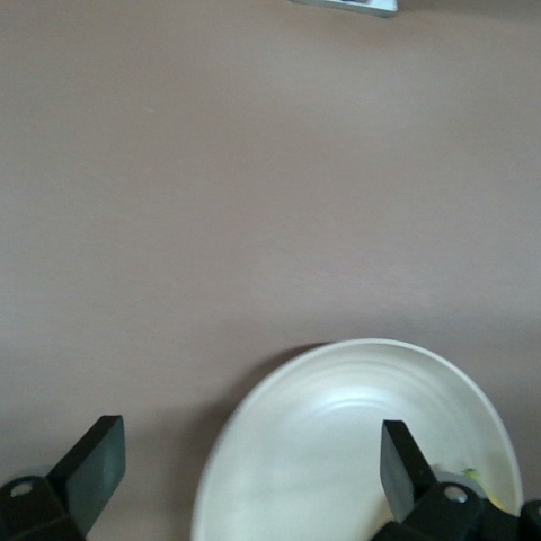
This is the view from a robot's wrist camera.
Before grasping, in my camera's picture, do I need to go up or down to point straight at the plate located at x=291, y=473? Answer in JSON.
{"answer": "down"}
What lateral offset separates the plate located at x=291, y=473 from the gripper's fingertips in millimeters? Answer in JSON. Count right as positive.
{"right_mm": 16}
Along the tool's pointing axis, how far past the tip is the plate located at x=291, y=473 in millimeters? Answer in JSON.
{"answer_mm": 79}
